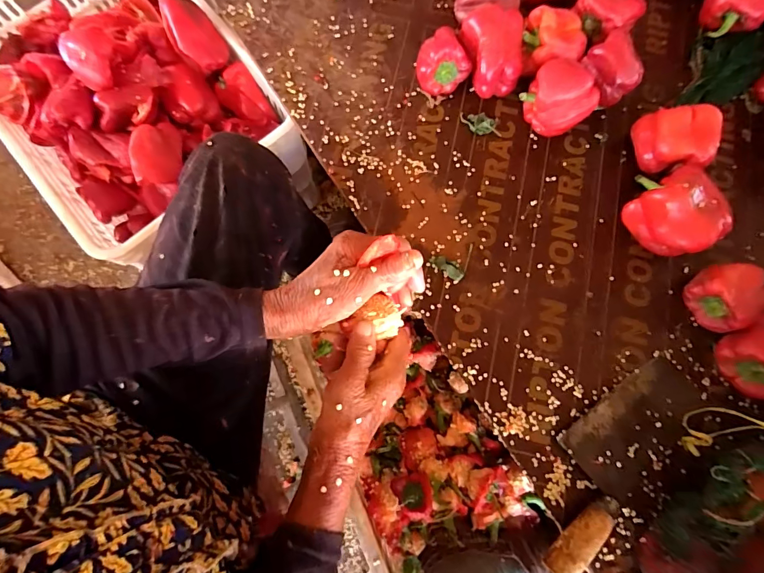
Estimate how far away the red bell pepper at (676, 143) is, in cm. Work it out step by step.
Opposite edges: (630, 135), (722, 135)
Physical size ≈ 11.1 cm
Size in pixels = 722 - 630 = 92 px
Focal length ≈ 390 px
Depth = focal length × physical size / size in pixels = 390 × 11.1 / 92 = 47.1 cm
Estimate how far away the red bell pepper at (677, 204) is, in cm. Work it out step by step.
Opposite edges: (640, 245), (718, 187)
Physical size ≈ 11.0 cm
Size in pixels = √((718 - 640)² + (245 - 187)²) = 97 px
Depth = focal length × physical size / size in pixels = 390 × 11.0 / 97 = 44.2 cm
